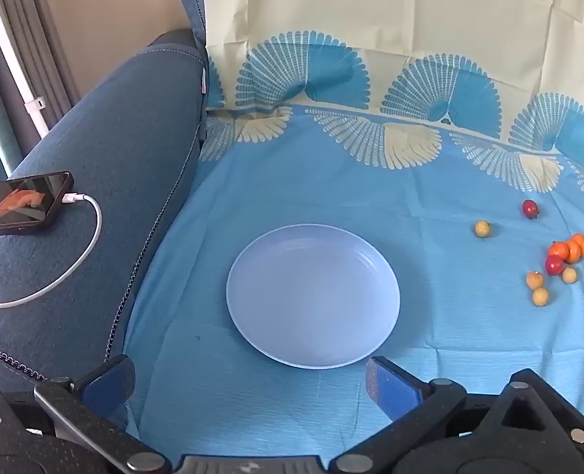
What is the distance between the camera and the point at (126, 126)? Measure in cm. ~41.3 centimeters.
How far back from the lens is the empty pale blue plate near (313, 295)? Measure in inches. ~15.8 inches.
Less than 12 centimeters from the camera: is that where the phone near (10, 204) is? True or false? False.
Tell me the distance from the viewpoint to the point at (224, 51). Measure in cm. ~57.4 centimeters.
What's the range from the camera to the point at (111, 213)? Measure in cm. ~33.8 centimeters.
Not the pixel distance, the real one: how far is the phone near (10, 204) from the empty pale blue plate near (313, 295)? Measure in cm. ~34.3 centimeters.
